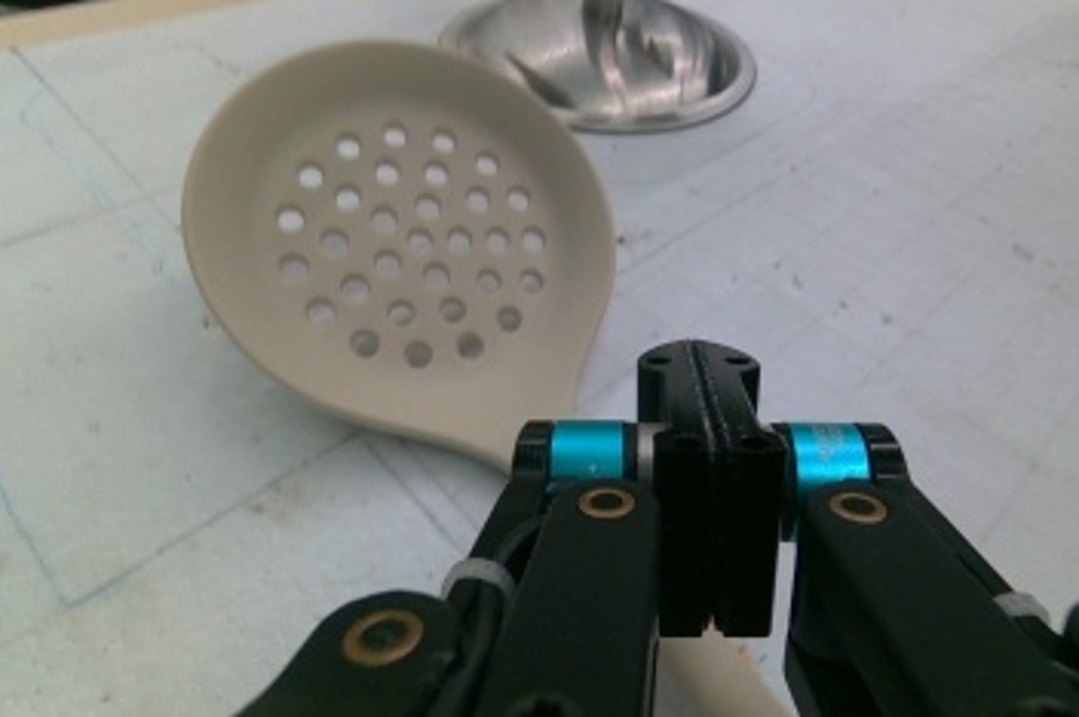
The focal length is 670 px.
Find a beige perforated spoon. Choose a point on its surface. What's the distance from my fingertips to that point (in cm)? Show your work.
Where the fingertips would meet: at (685, 410), depth: about 11.4 cm
Beige perforated spoon: at (396, 209), depth: about 17.6 cm
Forward = object depth - fingertip depth = 17.6 - 11.4 = 6.2 cm
Right of the fingertips: about -7.1 cm
Down from the fingertips: about -4.9 cm
Total distance = sqrt(forward^2 + right^2 + down^2) = sqrt(6.2^2 + (-7.1)^2 + (-4.9)^2) = 10.6 cm
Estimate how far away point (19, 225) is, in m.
0.202
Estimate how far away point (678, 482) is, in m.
0.072
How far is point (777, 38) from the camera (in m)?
0.348
